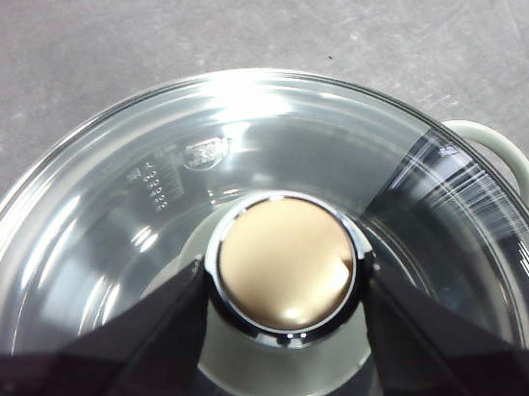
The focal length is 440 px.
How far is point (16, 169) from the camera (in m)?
0.35
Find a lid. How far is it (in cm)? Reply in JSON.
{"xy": [103, 214], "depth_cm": 20.1}
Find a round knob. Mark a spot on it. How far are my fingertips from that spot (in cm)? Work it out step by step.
Where the fingertips would meet: at (284, 269), depth ≈ 13.3 cm
Round knob: at (285, 255), depth ≈ 11.6 cm
Ahead = object depth − fingertip depth = 11.6 − 13.3 = -1.7 cm
Right of the fingertips ≈ 0.0 cm
Down from the fingertips ≈ -0.7 cm
Straight-line distance = √(ahead² + right² + down²) = √((-1.7)² + 0.0² + (-0.7)²) = 1.8 cm
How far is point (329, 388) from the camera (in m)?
0.13
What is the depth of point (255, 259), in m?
0.12
